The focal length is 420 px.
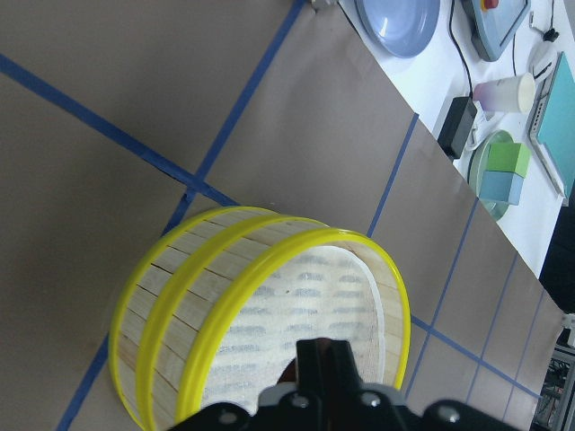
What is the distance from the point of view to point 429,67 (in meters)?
0.692

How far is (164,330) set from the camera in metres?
0.267

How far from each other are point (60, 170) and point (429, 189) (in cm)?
47.2

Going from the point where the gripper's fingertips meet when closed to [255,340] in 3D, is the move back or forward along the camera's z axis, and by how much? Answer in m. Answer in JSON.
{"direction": "forward", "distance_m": 0.140}

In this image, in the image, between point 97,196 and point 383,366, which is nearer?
point 97,196

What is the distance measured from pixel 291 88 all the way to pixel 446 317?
0.477 metres

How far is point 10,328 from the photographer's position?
27.4 centimetres

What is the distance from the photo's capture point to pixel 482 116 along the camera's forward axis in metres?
0.819

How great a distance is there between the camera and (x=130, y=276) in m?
0.322

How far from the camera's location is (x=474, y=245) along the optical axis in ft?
2.353

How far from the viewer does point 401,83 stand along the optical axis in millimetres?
647

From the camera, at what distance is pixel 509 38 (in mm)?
808

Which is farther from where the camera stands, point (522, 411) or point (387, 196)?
point (522, 411)

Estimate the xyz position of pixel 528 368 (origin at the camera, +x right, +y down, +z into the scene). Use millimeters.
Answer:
(577, 374, 1006)

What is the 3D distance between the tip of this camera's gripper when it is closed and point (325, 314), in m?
0.192

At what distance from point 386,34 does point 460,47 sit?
0.247 m

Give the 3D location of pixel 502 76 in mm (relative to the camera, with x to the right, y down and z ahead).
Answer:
(441, -288, 865)

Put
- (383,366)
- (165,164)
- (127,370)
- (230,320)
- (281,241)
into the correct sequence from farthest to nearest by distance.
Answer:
(383,366) > (165,164) > (127,370) > (281,241) > (230,320)

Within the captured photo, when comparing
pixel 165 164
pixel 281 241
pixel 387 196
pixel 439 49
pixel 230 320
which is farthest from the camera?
pixel 439 49

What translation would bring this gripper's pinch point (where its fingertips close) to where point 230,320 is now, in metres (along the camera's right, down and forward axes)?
(-0.048, 0.004, 0.084)

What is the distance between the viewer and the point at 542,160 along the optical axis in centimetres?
107.0

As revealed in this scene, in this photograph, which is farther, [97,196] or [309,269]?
[309,269]

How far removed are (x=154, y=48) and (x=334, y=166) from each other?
223 mm

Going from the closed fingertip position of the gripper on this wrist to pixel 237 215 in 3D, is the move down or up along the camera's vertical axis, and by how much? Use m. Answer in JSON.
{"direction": "up", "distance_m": 0.058}

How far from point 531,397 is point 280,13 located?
1121 mm

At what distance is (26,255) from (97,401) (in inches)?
5.03

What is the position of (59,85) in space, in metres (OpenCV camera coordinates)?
(-0.154, -0.086, 0.275)
